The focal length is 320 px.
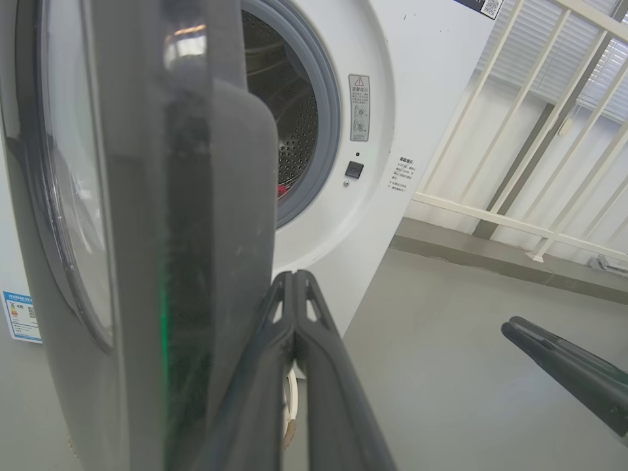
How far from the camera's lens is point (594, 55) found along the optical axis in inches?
49.40

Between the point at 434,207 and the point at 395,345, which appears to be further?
the point at 434,207

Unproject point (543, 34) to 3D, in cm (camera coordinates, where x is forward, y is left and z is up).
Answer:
(121.3, -84.0, 73.6)

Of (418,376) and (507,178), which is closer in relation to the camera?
(418,376)

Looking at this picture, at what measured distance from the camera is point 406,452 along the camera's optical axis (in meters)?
0.62

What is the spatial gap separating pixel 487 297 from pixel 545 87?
2.856 feet

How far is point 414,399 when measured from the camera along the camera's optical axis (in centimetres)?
75.1

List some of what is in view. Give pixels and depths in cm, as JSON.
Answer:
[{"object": "white railing", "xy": [529, 228], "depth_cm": 160.3}, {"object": "grey kerb", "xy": [463, 252], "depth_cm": 152.0}]

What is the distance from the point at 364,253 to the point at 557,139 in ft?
4.71

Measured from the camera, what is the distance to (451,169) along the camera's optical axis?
1.52 metres

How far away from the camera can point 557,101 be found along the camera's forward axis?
4.452 ft

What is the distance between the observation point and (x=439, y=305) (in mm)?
1163

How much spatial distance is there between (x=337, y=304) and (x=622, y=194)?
1824 millimetres

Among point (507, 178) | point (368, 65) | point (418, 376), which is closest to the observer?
point (368, 65)

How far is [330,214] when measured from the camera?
499 mm

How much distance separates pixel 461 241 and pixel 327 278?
1305mm

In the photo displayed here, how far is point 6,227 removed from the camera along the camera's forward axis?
0.42m

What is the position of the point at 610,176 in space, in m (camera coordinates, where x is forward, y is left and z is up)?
(1.555, -1.401, 0.278)
